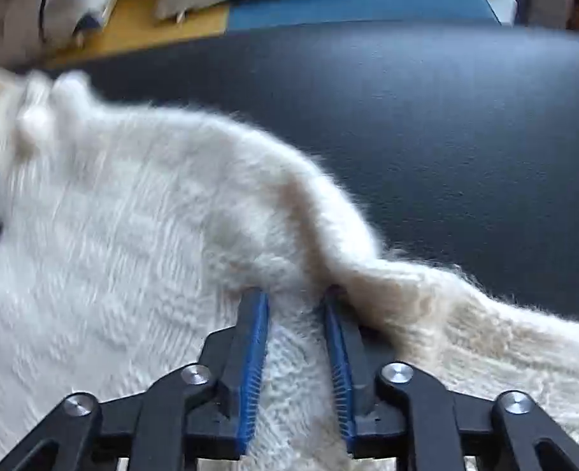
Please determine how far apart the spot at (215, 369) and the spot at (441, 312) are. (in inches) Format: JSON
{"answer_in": 2.4}
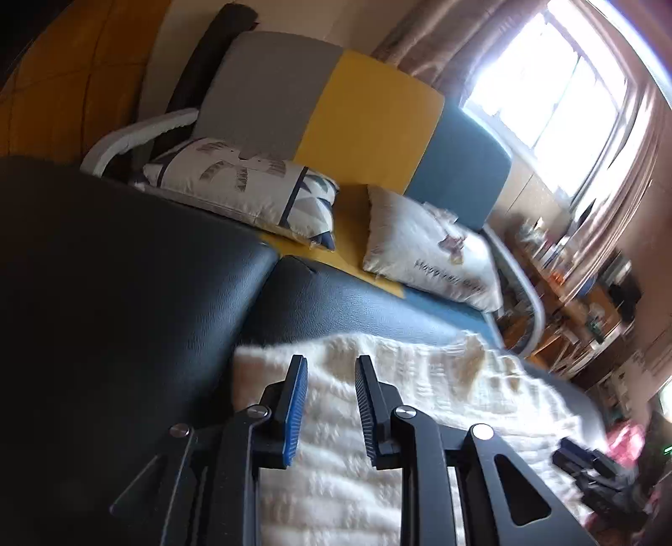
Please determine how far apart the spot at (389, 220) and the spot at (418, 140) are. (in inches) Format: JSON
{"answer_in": 12.7}
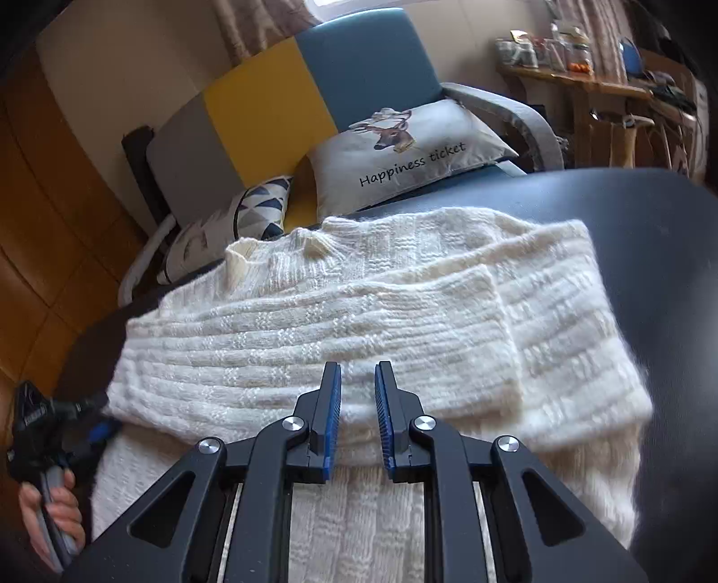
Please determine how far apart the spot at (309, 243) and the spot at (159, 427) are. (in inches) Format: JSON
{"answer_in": 8.2}
